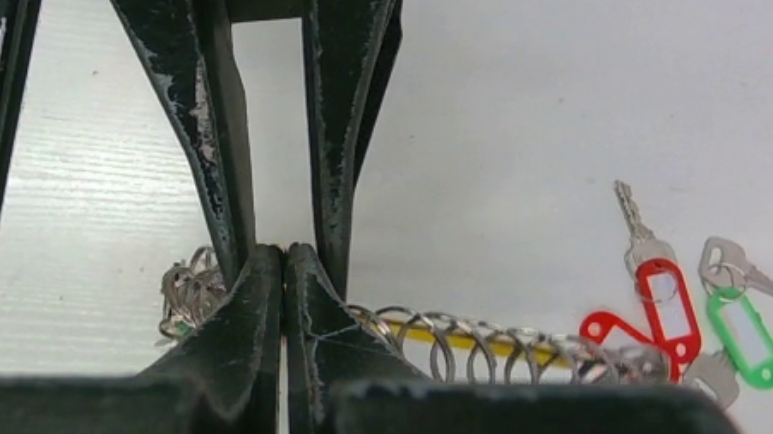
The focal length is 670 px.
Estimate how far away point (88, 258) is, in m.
0.304
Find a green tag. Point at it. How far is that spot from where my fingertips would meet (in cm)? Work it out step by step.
Where the fingertips would meet: at (286, 256), depth ~ 14.9 cm
Green tag: at (761, 366), depth ~ 30.4 cm
Forward = object depth - fingertip depth = 30.4 - 14.9 = 15.5 cm
Right of the fingertips ~ 21.7 cm
Down from the fingertips ~ 6.8 cm
Distance = sqrt(forward**2 + right**2 + down**2) = sqrt(15.5**2 + 21.7**2 + 6.8**2) = 27.5 cm
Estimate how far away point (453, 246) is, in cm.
31.3
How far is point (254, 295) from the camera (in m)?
0.109
